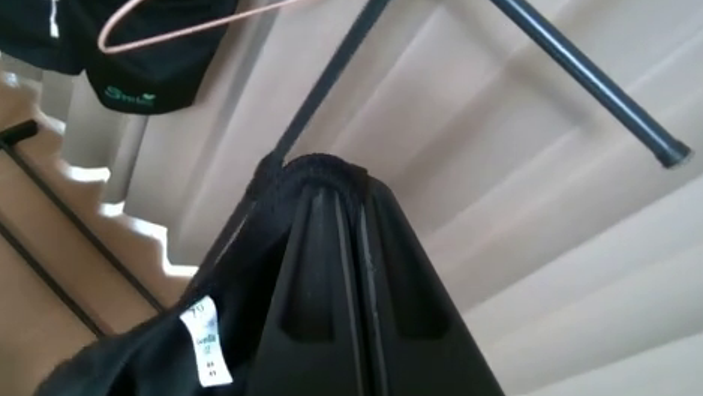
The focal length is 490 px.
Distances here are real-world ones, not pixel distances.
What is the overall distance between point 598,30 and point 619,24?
0.022m

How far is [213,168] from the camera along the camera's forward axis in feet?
3.419

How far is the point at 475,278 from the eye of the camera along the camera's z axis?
2.791ft

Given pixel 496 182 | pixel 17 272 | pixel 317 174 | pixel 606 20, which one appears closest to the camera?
pixel 317 174

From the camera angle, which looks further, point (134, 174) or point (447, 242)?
point (134, 174)

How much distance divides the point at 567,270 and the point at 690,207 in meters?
0.181

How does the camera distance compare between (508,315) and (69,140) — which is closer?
(508,315)

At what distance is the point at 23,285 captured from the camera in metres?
1.151

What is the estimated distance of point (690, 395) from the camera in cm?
73.2

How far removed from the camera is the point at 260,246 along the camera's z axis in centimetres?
13.3

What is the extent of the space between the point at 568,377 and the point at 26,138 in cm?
149.6

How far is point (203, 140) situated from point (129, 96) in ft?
0.896

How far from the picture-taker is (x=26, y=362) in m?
1.066

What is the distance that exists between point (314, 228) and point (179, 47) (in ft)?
2.501

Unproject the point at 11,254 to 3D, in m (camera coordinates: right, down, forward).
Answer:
(-0.876, 0.144, 1.175)

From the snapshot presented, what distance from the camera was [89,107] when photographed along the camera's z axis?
3.919 feet

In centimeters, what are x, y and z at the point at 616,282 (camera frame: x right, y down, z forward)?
(36.8, 11.9, 70.8)

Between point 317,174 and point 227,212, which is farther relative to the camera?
point 227,212

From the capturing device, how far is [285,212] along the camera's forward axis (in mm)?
123

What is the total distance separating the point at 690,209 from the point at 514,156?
0.208m

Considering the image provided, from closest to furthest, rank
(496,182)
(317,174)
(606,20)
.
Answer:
(317,174), (606,20), (496,182)

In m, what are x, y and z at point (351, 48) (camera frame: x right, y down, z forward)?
(-0.001, -0.160, 0.531)

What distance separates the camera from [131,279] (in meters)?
1.290
